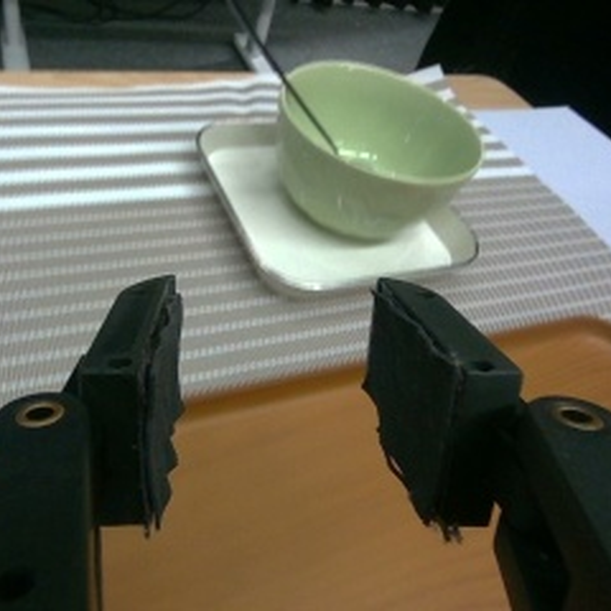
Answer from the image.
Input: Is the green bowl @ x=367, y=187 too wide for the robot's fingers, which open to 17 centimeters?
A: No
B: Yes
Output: A
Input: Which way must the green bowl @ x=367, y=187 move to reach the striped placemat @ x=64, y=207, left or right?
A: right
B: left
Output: B
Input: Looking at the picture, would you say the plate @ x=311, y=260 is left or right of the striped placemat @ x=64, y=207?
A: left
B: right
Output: B
